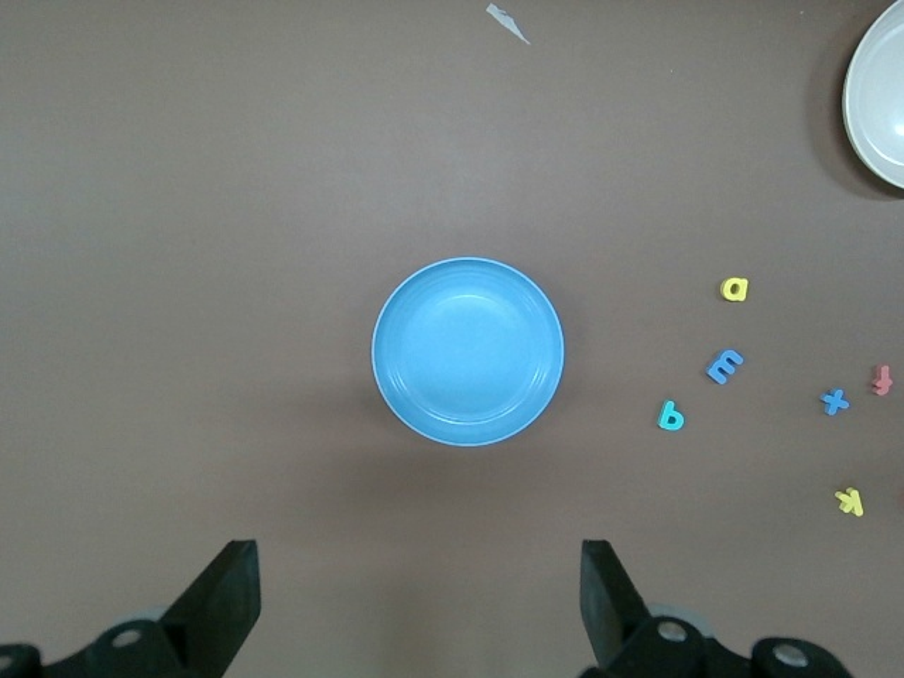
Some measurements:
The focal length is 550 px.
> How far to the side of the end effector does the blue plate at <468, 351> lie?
Right: 0.022 meters.
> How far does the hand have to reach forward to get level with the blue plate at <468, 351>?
About 0.421 meters.
